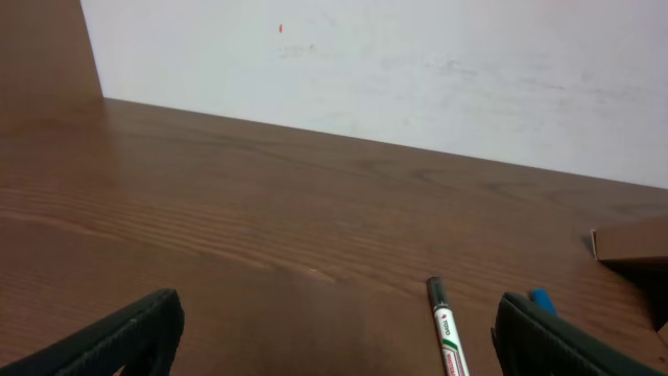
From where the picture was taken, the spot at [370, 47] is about 0.56 meters away.
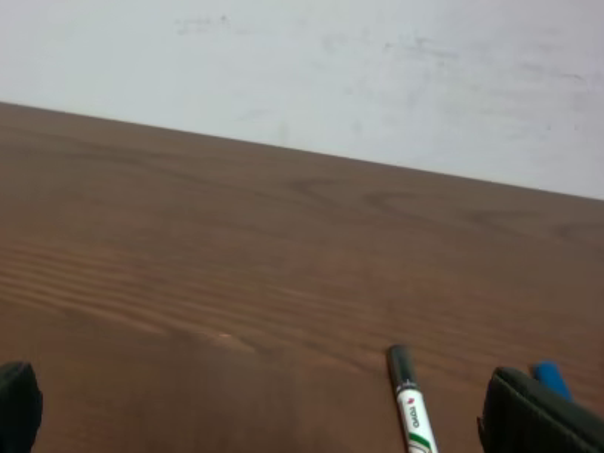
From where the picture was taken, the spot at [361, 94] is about 0.59 meters away.
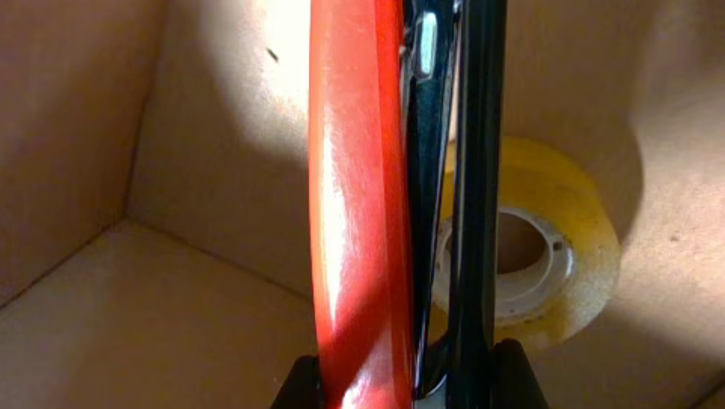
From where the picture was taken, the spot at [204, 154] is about 0.14 meters away.
